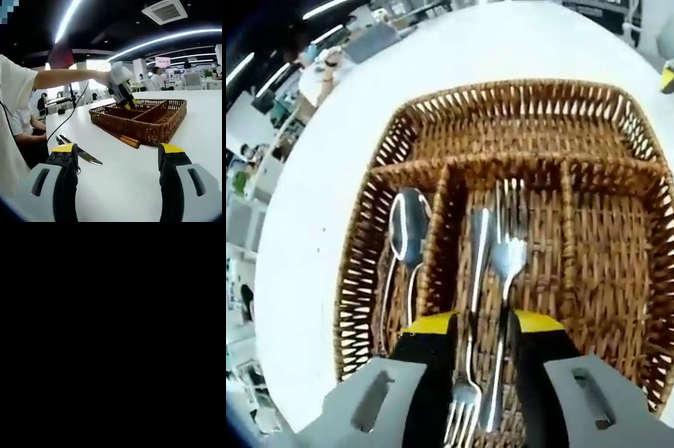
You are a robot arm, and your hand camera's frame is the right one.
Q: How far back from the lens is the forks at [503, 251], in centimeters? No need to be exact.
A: 14
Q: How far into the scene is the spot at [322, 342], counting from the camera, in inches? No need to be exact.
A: 8
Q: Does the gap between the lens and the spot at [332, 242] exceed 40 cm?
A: Nope
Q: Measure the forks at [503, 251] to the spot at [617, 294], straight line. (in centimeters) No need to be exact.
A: 10
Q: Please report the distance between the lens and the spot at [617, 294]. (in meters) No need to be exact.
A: 0.10
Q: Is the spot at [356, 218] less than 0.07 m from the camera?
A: Nope
